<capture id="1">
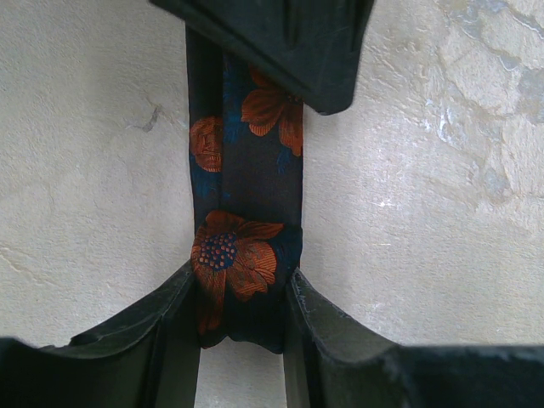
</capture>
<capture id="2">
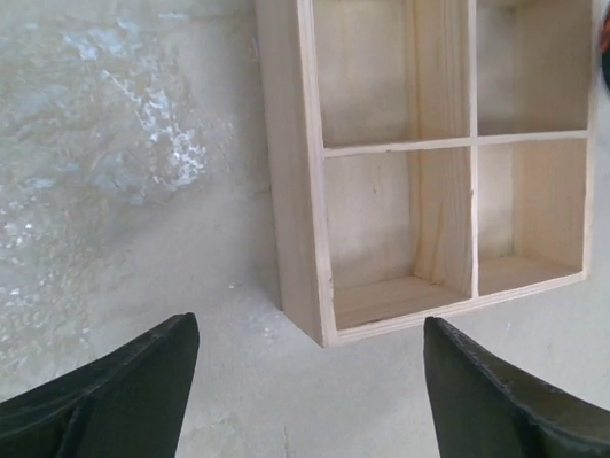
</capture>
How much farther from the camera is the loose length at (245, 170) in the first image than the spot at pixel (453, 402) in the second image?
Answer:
1.5 inches
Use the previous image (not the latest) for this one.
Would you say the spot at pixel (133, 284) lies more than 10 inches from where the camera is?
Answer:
no
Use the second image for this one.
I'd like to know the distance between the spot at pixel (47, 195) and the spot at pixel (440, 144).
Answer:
6.5 inches
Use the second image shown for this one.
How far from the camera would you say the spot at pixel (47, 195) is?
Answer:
8.2 inches
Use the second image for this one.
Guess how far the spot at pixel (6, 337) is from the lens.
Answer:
8.3 inches
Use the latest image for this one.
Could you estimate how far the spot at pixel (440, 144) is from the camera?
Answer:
8.4 inches
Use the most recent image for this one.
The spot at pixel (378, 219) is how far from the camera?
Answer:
10.5 inches
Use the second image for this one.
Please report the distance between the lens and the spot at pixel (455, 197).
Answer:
9.2 inches
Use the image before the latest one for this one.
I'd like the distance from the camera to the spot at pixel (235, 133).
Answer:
5.6 inches
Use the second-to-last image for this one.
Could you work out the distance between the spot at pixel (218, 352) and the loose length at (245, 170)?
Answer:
3.1 inches
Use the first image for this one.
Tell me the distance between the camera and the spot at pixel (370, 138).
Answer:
6.3 inches
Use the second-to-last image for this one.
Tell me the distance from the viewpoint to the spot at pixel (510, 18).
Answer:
6.4 inches
